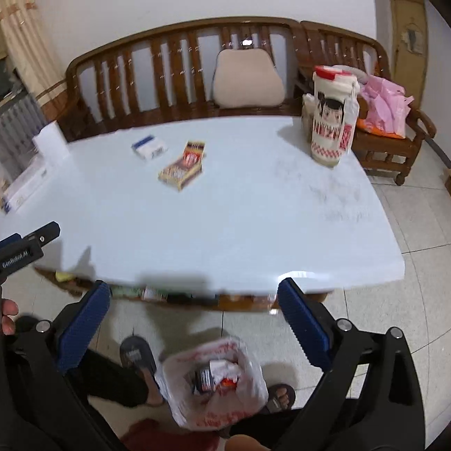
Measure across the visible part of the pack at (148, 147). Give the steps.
Physical size ≈ 6.6 cm
Endpoints: (137, 154), (162, 141)
Size in the image = √((162 − 137)² + (154 − 141)²) = 28 px
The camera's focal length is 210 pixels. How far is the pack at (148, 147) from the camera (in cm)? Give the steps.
Depth = focal length × physical size ÷ size in the image = 210 × 6.6 ÷ 28 = 49.5 cm
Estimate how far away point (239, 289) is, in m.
0.26
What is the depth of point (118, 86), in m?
1.21
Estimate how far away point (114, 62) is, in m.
1.10
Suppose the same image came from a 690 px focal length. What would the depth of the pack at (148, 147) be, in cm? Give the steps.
Depth = focal length × physical size ÷ size in the image = 690 × 6.6 ÷ 28 = 162.6 cm
